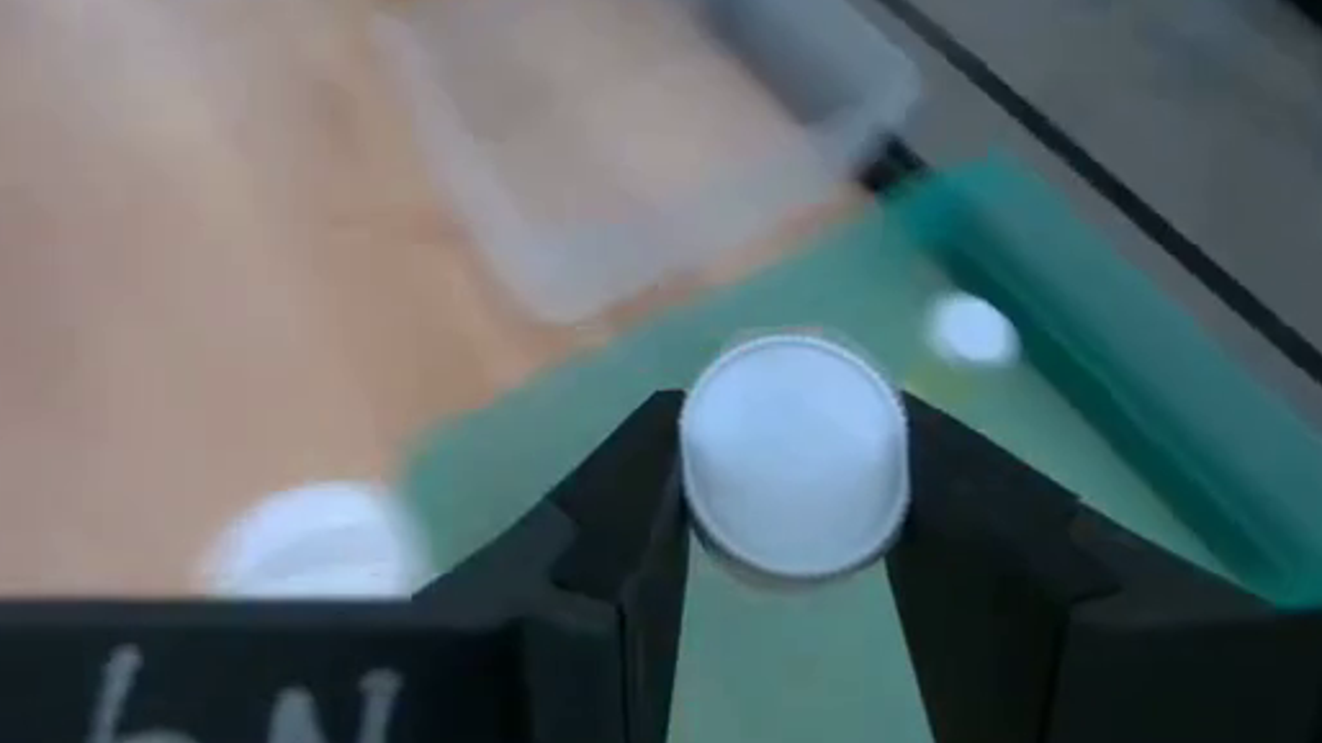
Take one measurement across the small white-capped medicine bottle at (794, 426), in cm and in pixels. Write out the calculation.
Physical size: about 2.9 cm
Edges: (794, 335), (794, 579)
Size in the image = 579 - 335 = 244 px
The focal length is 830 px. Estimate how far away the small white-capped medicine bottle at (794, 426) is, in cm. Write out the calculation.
Depth = focal length * physical size / size in the image = 830 * 2.9 / 244 = 9.9 cm
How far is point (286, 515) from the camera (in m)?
0.21
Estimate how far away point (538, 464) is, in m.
0.30
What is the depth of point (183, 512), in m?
0.27
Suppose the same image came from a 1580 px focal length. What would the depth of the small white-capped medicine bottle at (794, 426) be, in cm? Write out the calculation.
Depth = focal length * physical size / size in the image = 1580 * 2.9 / 244 = 18.8 cm
